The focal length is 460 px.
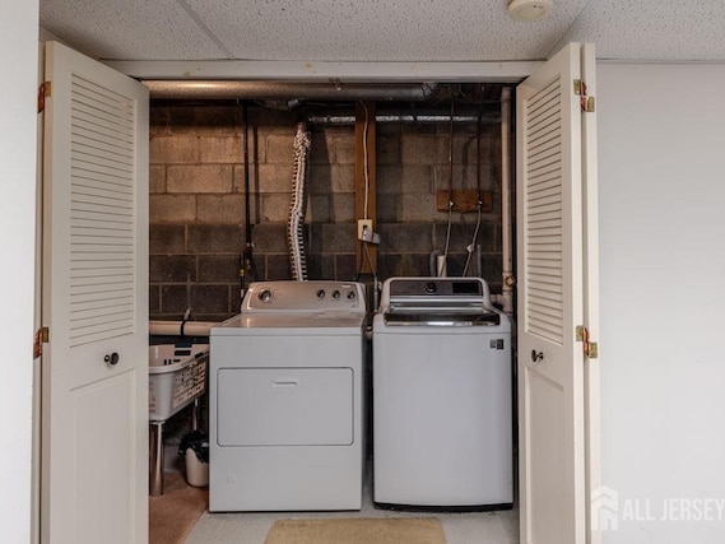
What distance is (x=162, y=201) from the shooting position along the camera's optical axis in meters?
2.98

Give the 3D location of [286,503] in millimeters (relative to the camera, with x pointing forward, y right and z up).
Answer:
(2232, -363, -1109)

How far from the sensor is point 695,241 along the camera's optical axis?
5.79 ft

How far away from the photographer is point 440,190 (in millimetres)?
2888

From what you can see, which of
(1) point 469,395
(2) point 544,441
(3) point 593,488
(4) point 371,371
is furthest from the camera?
(4) point 371,371

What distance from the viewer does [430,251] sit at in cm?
291

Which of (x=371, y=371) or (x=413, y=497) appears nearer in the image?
(x=413, y=497)

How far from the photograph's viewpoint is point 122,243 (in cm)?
169

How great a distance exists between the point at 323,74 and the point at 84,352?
1.28 metres

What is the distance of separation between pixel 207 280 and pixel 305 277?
65cm

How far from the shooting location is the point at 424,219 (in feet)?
9.57

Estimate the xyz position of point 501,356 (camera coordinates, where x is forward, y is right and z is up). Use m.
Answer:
(2.20, 0.67, -0.40)

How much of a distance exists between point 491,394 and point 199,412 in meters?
1.77

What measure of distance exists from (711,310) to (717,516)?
0.81m

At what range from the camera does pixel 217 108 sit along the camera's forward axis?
116 inches

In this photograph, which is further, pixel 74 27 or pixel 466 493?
pixel 466 493

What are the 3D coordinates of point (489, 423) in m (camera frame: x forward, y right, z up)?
(2.19, 0.61, -0.72)

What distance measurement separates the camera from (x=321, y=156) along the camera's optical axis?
2.92 meters

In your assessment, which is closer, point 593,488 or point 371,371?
point 593,488

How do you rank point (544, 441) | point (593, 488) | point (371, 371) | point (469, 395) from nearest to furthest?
point (593, 488), point (544, 441), point (469, 395), point (371, 371)

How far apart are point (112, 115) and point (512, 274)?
203 centimetres

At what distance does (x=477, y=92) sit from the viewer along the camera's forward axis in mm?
2556

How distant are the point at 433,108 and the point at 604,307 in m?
1.64
